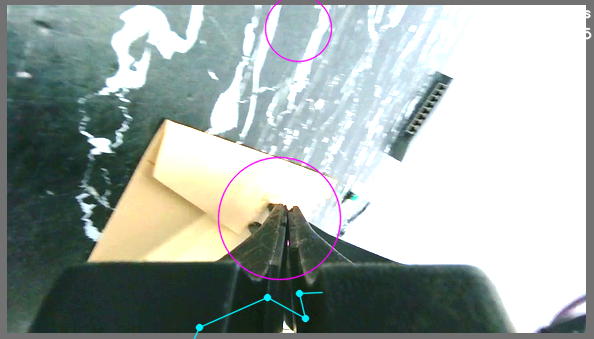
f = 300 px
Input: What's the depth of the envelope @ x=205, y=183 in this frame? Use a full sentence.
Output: Relative to the camera, the envelope @ x=205, y=183 sits at a depth of 12 centimetres.
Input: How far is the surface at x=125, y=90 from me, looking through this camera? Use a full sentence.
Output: The range from the camera to the surface at x=125, y=90 is 8 centimetres.
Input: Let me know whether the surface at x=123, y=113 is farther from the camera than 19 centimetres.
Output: no
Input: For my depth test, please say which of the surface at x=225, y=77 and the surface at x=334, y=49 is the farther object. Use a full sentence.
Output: From the camera's viewpoint, the farther of the surface at x=225, y=77 and the surface at x=334, y=49 is the surface at x=334, y=49.
